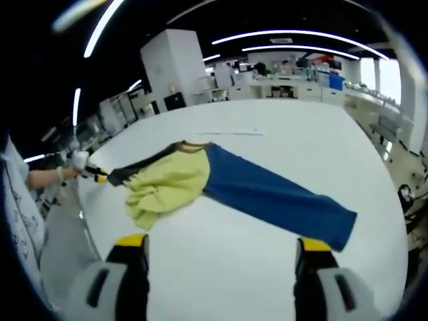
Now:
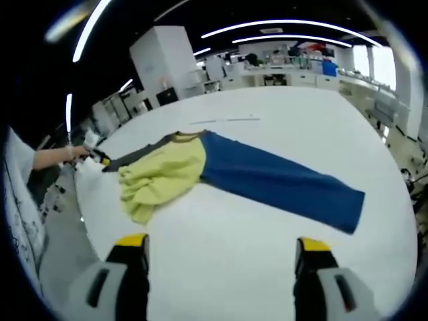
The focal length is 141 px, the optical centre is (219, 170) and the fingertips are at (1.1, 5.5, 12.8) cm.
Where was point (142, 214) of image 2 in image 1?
[146, 221]
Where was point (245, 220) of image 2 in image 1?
[243, 234]
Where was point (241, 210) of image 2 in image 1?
[240, 224]
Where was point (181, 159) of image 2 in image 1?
[186, 171]
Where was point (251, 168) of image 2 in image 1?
[252, 185]
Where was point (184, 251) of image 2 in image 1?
[184, 258]
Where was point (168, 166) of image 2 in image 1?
[173, 177]
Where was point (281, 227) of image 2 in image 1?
[276, 242]
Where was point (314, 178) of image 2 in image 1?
[310, 198]
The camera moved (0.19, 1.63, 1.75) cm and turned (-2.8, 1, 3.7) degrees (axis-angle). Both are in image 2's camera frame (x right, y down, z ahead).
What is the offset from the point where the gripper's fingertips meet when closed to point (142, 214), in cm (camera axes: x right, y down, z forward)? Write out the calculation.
In image 1: (146, 221)
Lens distortion: too large to triangulate
Estimated depth ~ 25.3 cm
Right of the camera ~ -16.2 cm
Down from the camera ~ 9.2 cm
Offset = (right, down, depth) - fingertips = (-16.2, 9.2, 25.3) - (1.1, 5.5, 12.8) = (-17.3, 3.7, 12.5) cm
Would the fingertips close on that exact spot? no
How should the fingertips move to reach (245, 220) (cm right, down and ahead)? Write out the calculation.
In image 1: (243, 234)
Lens distortion: small
Without the rotation = (243, 234) rotated by (2.8, -1, -3.7) degrees = (244, 224)
Disparity in y = 224 - 220 = 4 px, too small to triangulate
Estimated depth ~ 19.2 cm
Right of the camera ~ 3.6 cm
Down from the camera ~ 7.1 cm
Offset = (right, down, depth) - fingertips = (3.6, 7.1, 19.2) - (1.1, 5.5, 12.8) = (2.5, 1.6, 6.4) cm
Would the fingertips close on that exact spot? no
